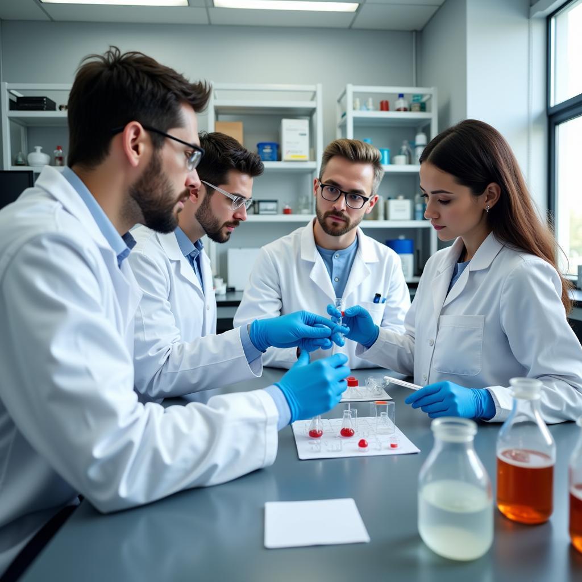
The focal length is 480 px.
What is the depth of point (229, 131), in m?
3.447
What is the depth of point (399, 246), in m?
3.674
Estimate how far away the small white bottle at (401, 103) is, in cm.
352.9
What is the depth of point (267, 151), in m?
3.490
